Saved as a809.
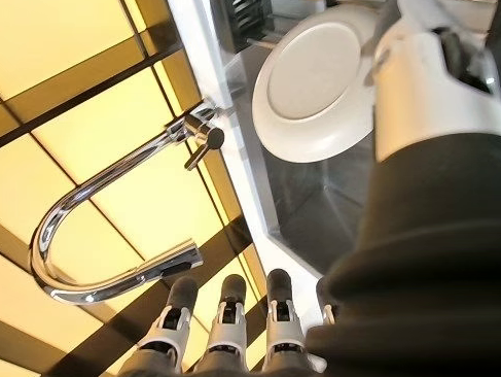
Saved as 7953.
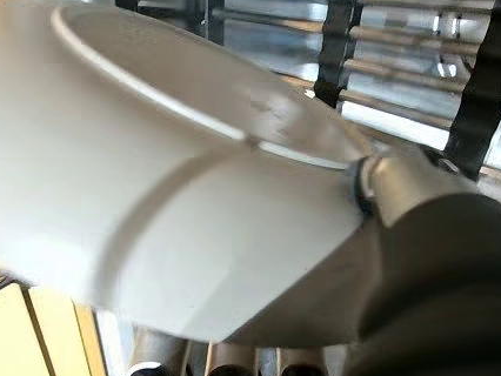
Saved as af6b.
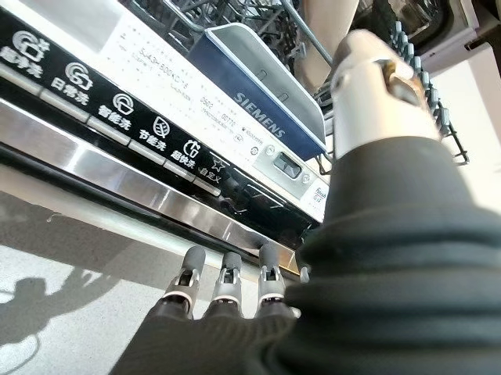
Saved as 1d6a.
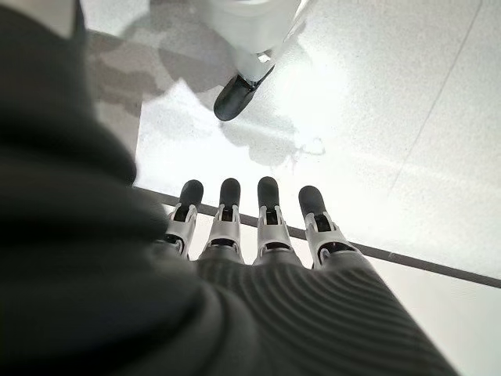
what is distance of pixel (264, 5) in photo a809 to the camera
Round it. Somewhere near 46 centimeters.
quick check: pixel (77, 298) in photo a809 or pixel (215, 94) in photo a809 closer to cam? Pixel (77, 298) in photo a809 is closest.
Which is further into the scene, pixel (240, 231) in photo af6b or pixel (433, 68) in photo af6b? That's pixel (433, 68) in photo af6b.
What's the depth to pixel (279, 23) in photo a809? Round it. Pixel (279, 23) in photo a809 sits about 47 centimeters away.
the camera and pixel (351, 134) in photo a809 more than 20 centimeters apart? yes
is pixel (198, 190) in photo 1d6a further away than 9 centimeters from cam yes
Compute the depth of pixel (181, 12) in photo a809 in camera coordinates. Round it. Estimated at 53 centimeters.
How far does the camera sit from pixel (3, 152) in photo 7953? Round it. Somewhere near 7 centimeters.
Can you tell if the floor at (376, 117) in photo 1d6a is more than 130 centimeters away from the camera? no
